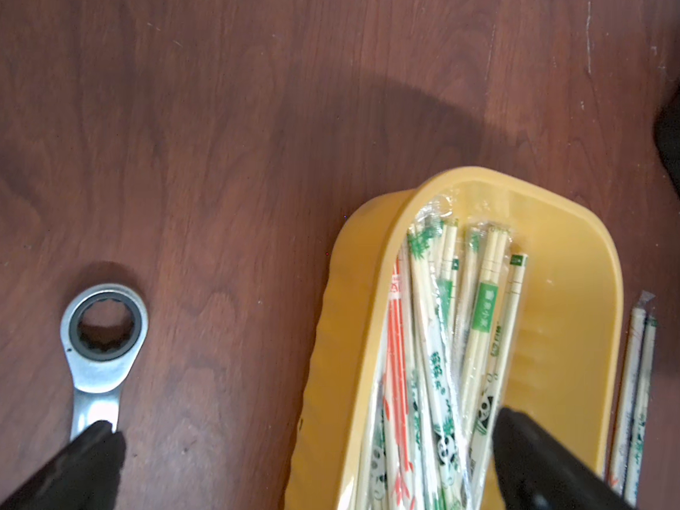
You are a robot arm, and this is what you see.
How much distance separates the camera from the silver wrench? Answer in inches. 6.1 inches.
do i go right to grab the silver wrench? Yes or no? No.
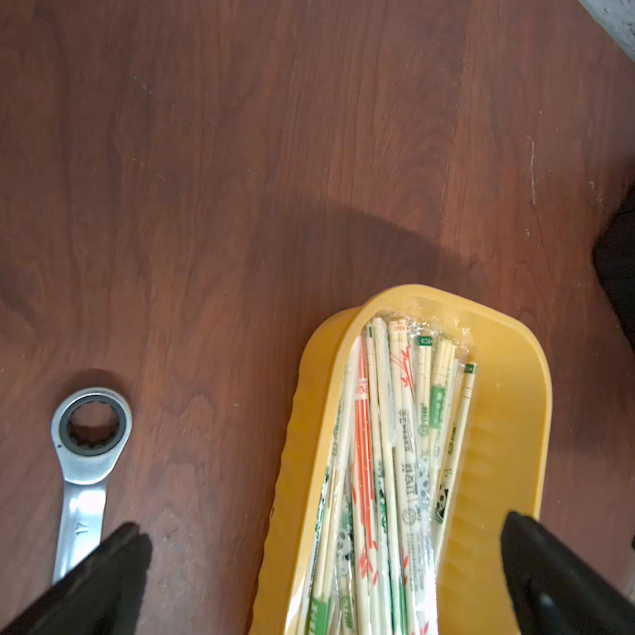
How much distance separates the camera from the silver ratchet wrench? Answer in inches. 6.5 inches.
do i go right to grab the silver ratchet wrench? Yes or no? No.
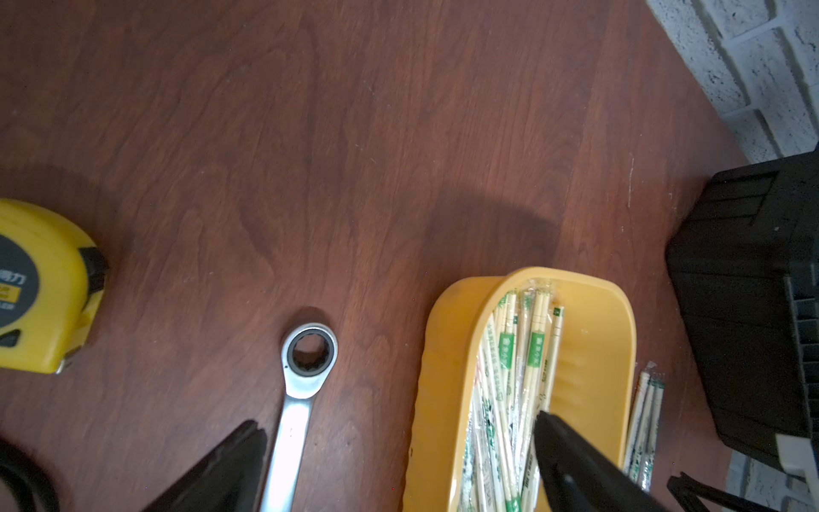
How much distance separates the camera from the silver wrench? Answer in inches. 6.3 inches.
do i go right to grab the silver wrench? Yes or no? No.
